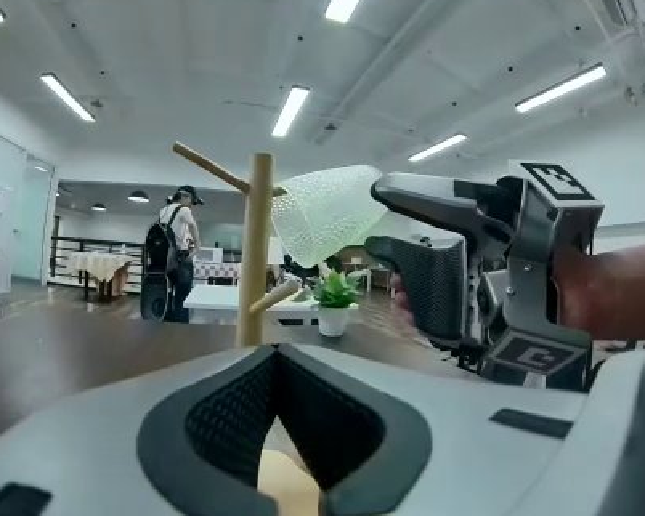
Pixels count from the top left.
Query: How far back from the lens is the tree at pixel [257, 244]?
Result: approx. 17.8 centimeters
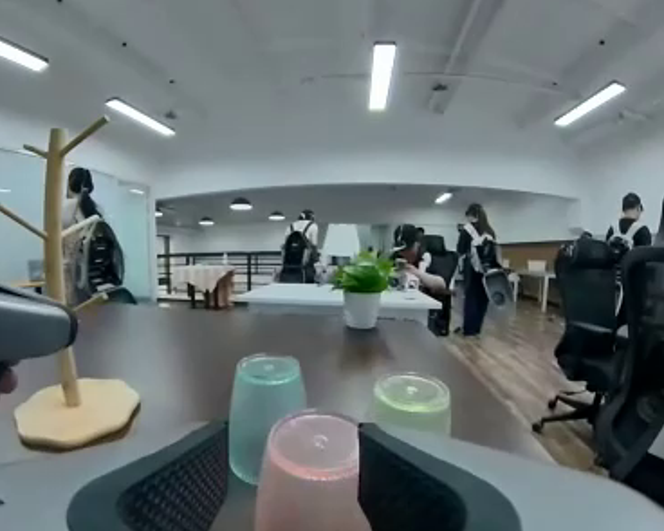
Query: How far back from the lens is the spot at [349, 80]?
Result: approx. 367.3 centimeters
